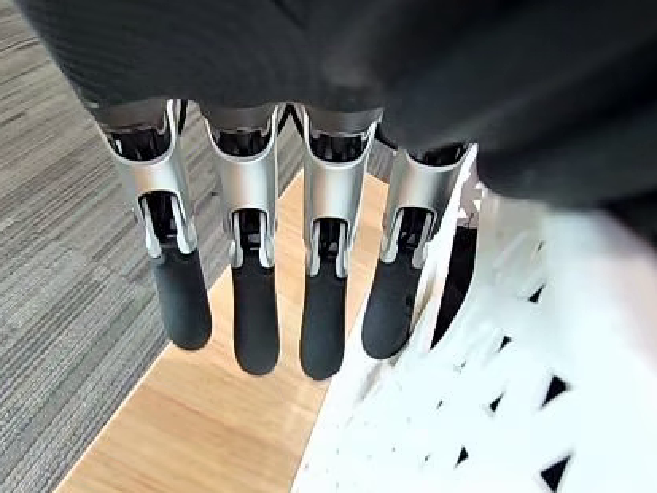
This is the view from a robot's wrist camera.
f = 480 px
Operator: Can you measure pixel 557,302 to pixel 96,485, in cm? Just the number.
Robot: 22.2
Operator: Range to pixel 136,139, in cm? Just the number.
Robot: 10.8
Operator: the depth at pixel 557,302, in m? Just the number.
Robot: 0.066
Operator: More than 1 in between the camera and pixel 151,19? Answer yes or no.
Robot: yes
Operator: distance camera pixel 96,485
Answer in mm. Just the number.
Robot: 209
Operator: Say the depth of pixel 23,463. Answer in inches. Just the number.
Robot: 25.2
